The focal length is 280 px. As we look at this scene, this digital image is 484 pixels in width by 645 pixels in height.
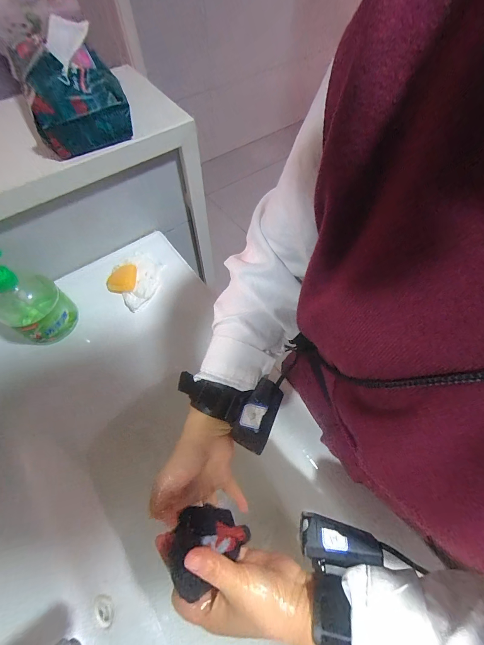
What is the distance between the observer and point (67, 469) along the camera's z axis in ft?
1.381

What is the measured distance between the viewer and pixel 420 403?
16.5 cm

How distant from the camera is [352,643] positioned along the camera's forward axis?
200mm

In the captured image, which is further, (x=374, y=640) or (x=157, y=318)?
(x=157, y=318)

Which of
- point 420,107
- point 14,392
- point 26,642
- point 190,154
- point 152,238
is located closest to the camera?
point 420,107

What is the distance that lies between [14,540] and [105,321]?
0.311 m

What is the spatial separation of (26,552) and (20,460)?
11.3 centimetres

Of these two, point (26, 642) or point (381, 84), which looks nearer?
point (381, 84)

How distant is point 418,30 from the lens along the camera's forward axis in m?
0.126

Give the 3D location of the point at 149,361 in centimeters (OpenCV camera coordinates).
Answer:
(-16.6, 7.0, 50.2)

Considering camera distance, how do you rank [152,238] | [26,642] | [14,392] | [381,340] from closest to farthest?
[381,340] → [26,642] → [14,392] → [152,238]

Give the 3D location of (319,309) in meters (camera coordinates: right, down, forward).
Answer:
(0.061, -0.010, 0.220)

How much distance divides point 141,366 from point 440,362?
45.2 cm

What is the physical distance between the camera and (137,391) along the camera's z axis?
1.618 feet

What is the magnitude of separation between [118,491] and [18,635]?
16.1 centimetres

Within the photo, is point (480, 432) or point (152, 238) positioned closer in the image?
point (480, 432)

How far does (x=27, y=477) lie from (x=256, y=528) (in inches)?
13.22

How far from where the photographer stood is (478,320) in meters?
0.137

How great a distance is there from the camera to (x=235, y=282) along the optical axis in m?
0.305

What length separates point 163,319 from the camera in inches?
19.52

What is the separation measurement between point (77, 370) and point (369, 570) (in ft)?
1.488

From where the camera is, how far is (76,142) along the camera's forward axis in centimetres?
36.5

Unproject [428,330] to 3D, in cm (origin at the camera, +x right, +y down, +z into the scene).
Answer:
(10.2, 0.5, 15.4)
